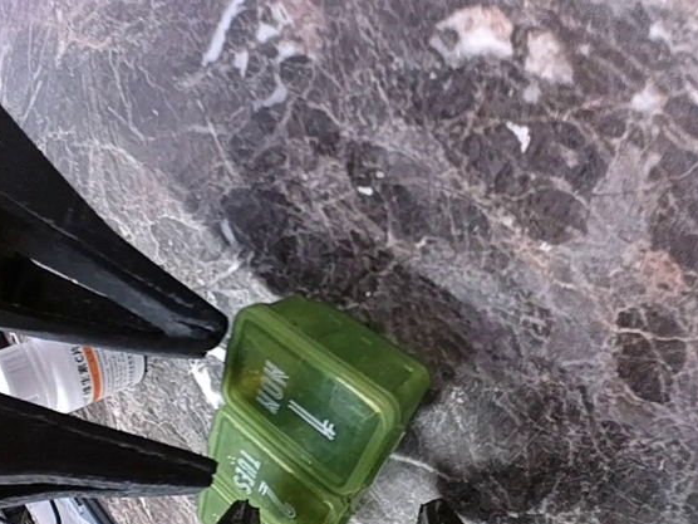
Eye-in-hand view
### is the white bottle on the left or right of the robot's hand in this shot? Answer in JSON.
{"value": "left"}

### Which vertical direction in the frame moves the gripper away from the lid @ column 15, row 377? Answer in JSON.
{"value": "down"}

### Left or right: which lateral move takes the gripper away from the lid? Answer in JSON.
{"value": "right"}

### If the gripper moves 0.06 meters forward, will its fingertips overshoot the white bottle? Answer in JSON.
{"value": true}

